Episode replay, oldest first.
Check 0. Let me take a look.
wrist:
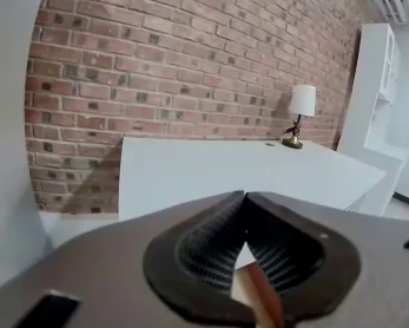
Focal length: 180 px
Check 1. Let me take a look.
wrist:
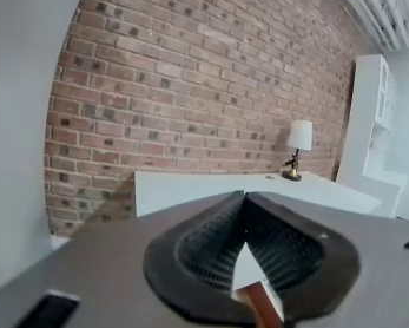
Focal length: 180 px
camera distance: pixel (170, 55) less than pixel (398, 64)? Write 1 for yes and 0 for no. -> 1
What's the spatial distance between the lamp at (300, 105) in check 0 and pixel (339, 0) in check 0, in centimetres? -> Roughly 107.4 cm.
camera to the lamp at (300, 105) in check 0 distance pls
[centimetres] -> Roughly 87.5 cm.
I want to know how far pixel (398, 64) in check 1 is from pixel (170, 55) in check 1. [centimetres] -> I'd say 318.2 cm.
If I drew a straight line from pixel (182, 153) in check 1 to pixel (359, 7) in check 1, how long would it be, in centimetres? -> That's roughly 232.4 cm.
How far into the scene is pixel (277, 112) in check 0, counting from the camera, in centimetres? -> The depth is 99.9 cm.
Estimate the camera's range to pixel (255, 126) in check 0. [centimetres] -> 97.7 cm or so.
